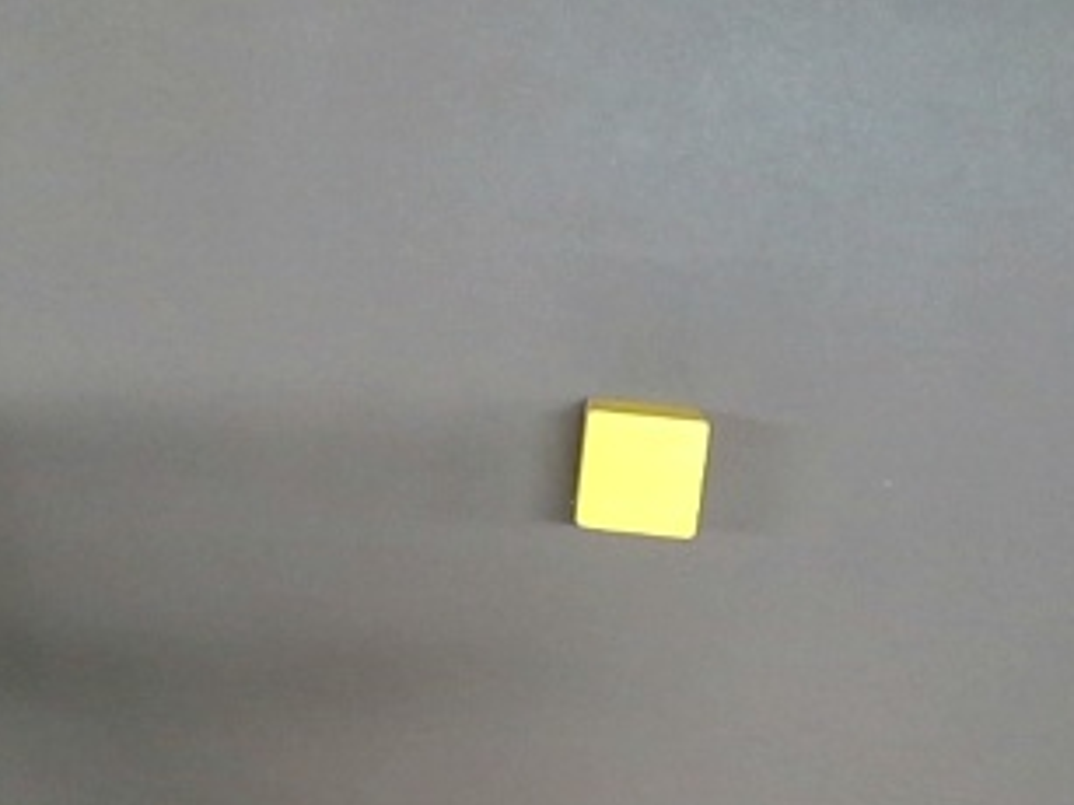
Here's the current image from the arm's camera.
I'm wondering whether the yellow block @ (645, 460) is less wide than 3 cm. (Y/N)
N

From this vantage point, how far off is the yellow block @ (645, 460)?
~21.6 in

